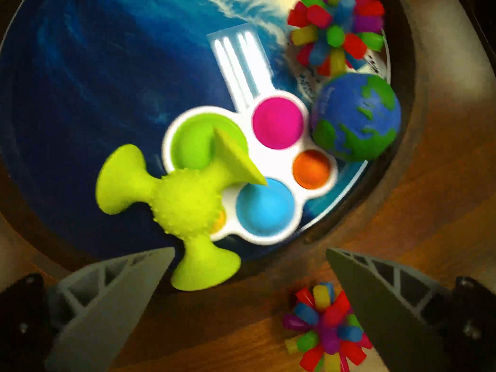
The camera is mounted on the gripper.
- Picture this frame reflected across its horizontal center line. On which side of the globe ball, left or right, does the lime-green suction-cup toy land?
- left
- Moving the globe ball the least distance sideways to touch a side border, which border, right or left, would it touch?
- right
- Scanning this photo from bottom to top, which do you reach first, the lime-green suction-cup toy or the globe ball?
- the lime-green suction-cup toy
